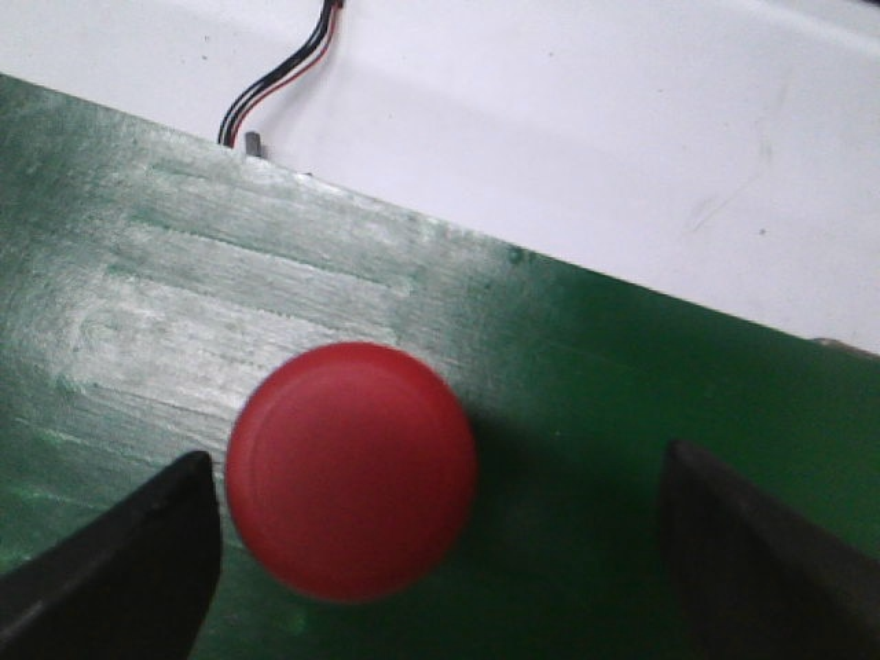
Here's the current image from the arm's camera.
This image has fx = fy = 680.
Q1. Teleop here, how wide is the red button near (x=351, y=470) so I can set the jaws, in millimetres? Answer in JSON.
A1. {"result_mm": 41}

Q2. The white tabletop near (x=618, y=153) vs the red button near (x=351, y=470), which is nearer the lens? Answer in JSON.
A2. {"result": "red button"}

